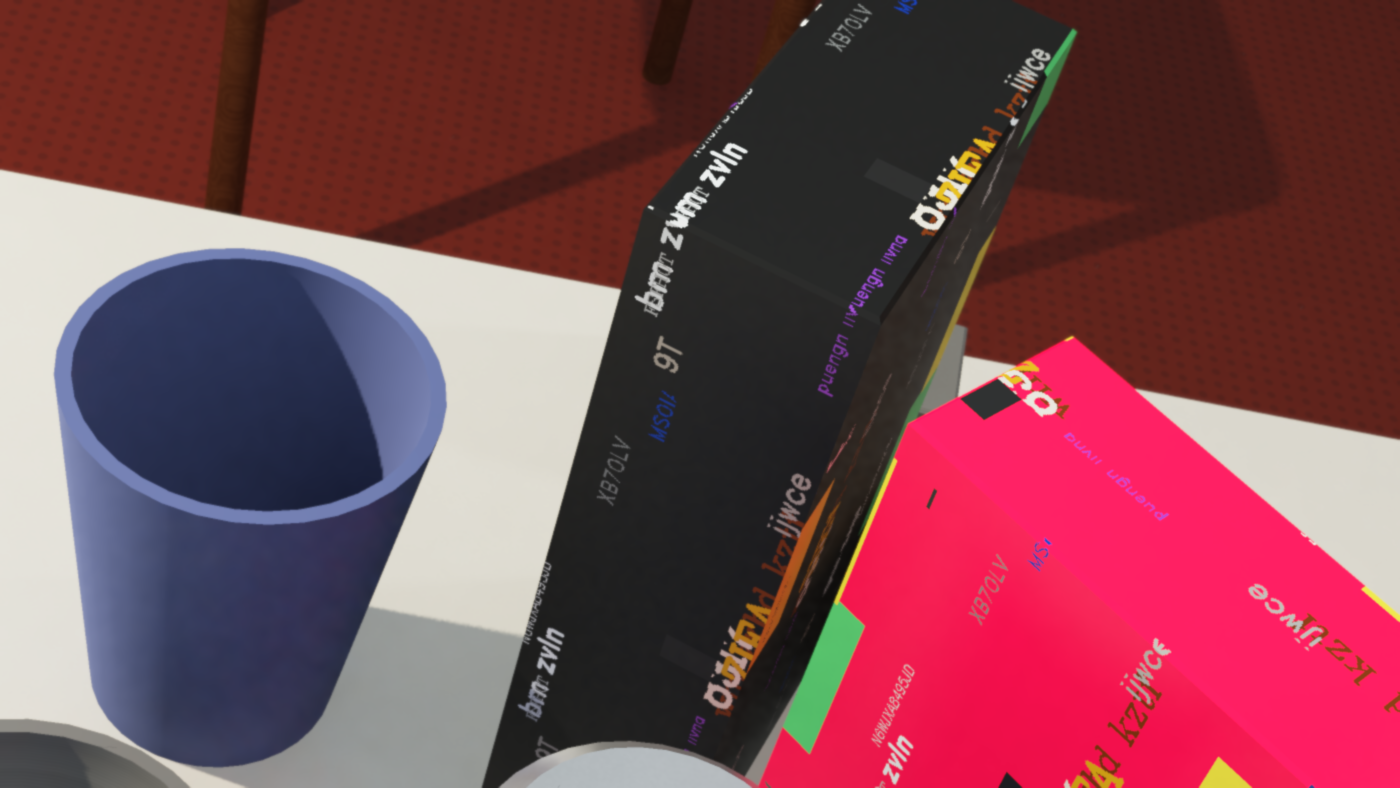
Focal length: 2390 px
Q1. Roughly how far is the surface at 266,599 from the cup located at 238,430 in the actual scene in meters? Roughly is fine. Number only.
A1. 0.06

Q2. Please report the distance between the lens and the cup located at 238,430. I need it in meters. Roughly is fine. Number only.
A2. 0.48

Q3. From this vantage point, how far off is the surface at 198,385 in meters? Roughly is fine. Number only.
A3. 0.47

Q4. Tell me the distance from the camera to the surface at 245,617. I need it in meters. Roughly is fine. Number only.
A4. 0.43

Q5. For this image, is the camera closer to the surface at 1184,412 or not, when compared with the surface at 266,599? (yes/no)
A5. No.

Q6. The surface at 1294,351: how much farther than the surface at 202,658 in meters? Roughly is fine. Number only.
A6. 1.70

